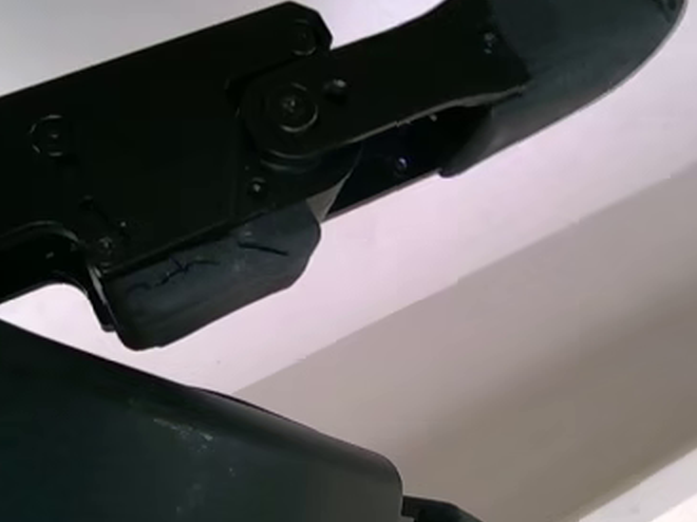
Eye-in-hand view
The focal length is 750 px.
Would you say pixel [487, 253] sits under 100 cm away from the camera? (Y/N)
Y.
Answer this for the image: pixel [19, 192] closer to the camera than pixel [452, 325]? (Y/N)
Y.
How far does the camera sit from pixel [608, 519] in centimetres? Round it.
77 cm.
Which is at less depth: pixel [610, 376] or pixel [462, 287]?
Pixel [462, 287].
